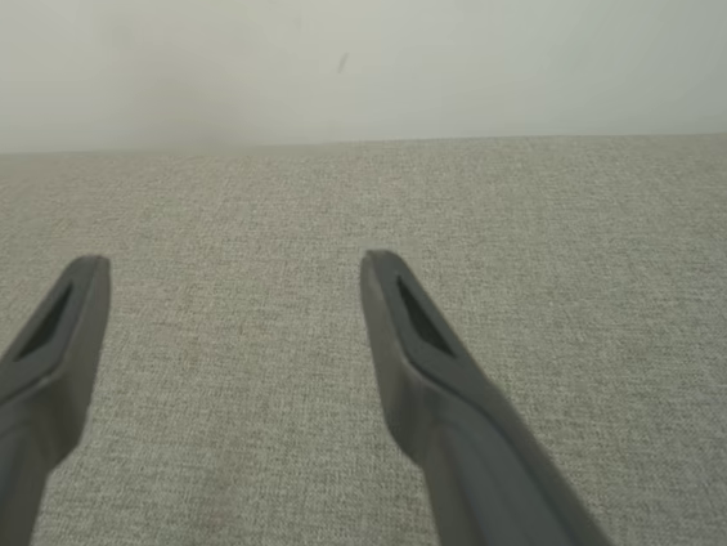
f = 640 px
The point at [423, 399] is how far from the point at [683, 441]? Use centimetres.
13.4 centimeters
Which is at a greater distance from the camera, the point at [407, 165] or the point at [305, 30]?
the point at [305, 30]
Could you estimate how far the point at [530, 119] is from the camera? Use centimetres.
50.0 centimeters
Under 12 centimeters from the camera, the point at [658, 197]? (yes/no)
no
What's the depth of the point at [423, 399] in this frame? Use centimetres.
8.4 centimeters
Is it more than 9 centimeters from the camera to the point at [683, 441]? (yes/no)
yes
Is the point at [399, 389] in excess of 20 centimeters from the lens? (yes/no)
no
